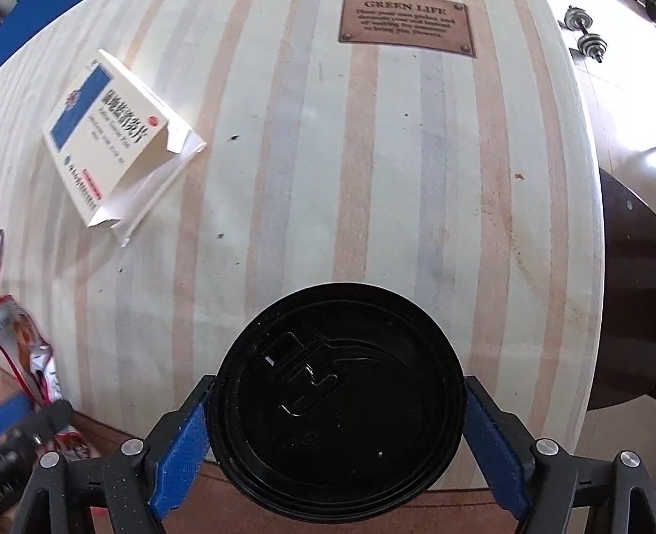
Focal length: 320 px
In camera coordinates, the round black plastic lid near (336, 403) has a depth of 102 mm.
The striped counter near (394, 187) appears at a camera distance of 148 mm.
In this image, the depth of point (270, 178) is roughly 155 mm.
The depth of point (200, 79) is 164 mm.
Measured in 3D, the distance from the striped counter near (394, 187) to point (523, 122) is 85 mm.
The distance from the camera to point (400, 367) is 104 mm.
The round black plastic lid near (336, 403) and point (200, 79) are 190 mm apart.
